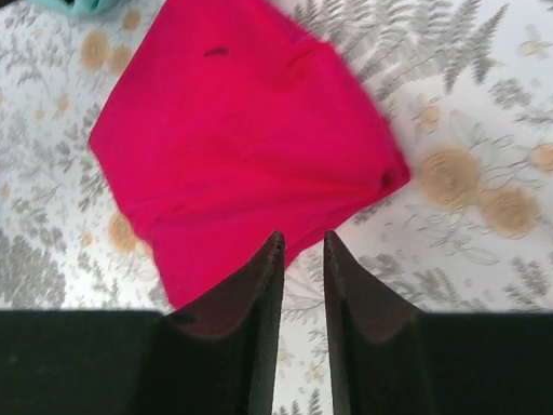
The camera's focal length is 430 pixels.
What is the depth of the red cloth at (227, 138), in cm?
32.6
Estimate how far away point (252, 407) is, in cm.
6.6
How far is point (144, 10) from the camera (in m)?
0.389
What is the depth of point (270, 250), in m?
0.126
